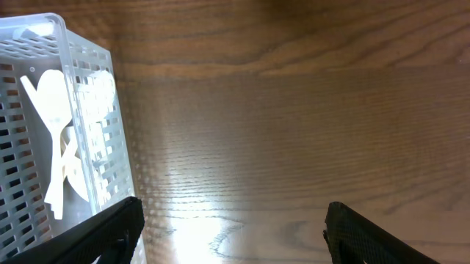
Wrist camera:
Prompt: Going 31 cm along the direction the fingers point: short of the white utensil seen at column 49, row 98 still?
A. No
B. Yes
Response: A. No

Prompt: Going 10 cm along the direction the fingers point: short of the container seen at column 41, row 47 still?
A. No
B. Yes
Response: B. Yes

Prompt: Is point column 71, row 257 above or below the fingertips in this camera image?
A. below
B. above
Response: A. below

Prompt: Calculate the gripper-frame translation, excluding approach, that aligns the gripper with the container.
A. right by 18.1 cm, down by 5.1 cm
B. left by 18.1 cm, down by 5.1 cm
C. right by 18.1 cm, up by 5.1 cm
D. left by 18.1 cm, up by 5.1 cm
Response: D. left by 18.1 cm, up by 5.1 cm

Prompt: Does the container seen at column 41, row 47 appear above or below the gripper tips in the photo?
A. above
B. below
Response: A. above

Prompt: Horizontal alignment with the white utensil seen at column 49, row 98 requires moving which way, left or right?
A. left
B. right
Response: A. left

